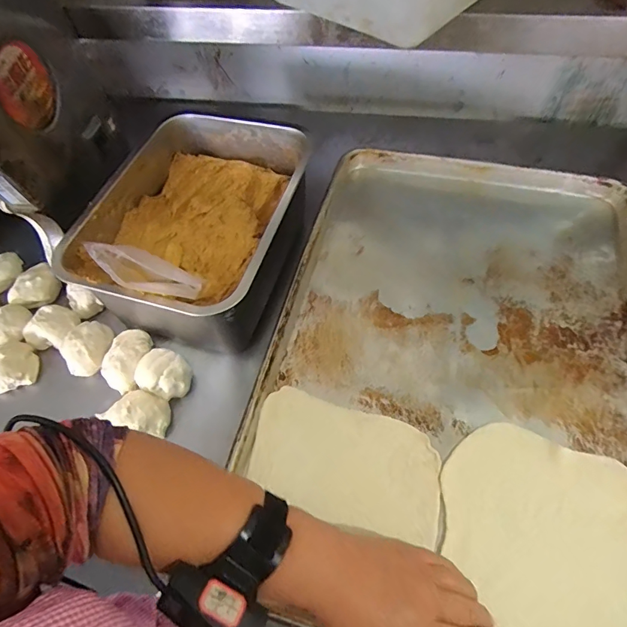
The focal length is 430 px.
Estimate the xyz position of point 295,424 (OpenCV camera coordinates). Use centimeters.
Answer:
(-2.0, 12.0, 46.0)

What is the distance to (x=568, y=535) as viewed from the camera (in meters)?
0.401

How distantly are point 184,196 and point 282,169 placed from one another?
0.538 feet

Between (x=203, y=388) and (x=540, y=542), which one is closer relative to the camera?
(x=540, y=542)

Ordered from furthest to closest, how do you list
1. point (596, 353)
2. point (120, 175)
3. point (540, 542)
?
point (120, 175), point (596, 353), point (540, 542)

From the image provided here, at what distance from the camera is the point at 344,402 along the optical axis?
0.473 m

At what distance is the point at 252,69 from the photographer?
2.968 feet

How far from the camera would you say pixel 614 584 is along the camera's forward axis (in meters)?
0.379

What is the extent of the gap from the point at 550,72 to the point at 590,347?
0.596m

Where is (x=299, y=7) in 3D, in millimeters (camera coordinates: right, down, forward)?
(-18, -382, 534)

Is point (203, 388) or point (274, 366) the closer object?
point (274, 366)

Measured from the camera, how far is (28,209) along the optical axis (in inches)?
21.34

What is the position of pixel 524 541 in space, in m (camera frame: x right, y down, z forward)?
(0.192, 0.208, 0.397)

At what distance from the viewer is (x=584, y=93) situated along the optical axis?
2.712 ft

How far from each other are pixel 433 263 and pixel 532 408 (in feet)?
0.703

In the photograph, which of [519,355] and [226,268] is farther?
[226,268]

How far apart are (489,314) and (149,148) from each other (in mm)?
543

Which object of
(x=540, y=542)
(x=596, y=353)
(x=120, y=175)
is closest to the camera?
(x=540, y=542)

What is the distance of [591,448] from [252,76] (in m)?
0.914

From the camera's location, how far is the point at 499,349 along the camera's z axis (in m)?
0.499

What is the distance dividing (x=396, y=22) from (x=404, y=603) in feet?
1.721

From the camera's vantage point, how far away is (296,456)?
443 millimetres

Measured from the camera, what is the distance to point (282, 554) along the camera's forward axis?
1.002 ft
